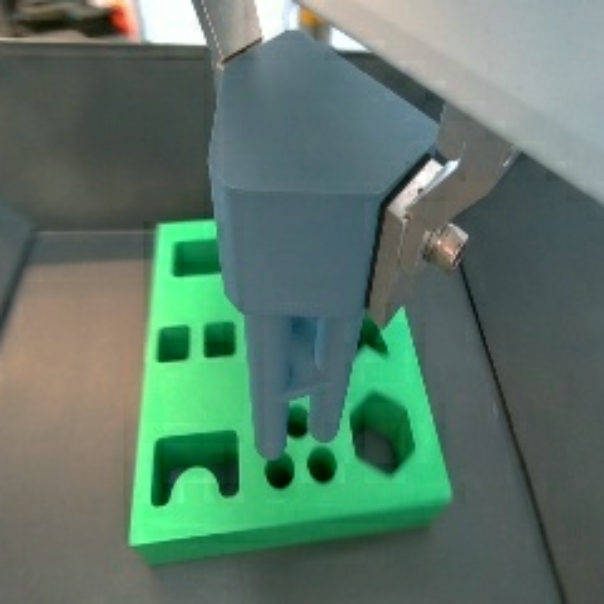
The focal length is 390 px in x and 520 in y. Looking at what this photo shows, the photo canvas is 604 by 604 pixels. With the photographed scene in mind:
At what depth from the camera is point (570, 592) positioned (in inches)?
11.89

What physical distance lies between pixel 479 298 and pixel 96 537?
1.326ft

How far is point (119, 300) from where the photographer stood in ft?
1.345

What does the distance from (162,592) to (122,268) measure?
10.05 inches

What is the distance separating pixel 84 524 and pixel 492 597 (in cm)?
32.4

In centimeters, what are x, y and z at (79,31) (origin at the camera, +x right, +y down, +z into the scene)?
(-23.3, -21.2, 40.4)

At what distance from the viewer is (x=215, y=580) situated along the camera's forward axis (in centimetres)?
29.8

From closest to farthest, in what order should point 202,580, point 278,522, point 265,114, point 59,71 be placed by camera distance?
1. point 265,114
2. point 278,522
3. point 202,580
4. point 59,71

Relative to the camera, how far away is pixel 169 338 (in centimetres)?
34.9

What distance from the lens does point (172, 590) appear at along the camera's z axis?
0.292 meters

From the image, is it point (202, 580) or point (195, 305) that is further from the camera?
point (195, 305)

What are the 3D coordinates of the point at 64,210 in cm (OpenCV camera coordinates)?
(-27.0, -7.8, 43.9)

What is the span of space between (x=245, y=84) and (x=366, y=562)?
0.284 metres

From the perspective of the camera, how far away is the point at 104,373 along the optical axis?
1.216 ft

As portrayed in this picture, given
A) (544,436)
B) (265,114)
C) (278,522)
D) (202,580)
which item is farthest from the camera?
(544,436)

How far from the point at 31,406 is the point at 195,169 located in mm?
237

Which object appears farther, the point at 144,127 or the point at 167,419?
the point at 144,127

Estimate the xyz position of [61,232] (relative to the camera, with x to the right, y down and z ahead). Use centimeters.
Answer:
(-27.9, -6.0, 44.9)

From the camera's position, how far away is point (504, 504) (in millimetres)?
339

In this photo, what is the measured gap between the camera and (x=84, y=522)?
30.9 cm

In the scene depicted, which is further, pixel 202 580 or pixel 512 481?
pixel 512 481

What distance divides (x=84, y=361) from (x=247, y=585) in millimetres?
221

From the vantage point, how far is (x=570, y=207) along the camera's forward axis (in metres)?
0.382
